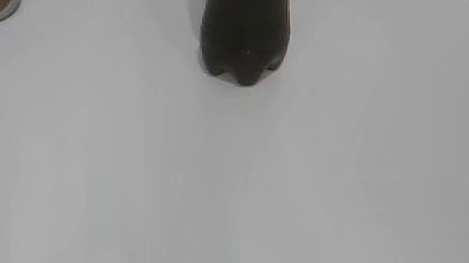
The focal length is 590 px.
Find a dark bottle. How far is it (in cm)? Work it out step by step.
Location: (244, 27)
Opposite edges: (206, 9), (289, 16)
Apparent size = sqrt((289 - 206)^2 + (16 - 9)^2) = 83 px
True size: about 5.1 cm
Depth = focal length * true size / apparent size = 590 * 5.1 / 83 = 36.3 cm
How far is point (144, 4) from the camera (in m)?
0.452
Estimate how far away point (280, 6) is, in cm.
35.6
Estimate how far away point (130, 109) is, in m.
0.388
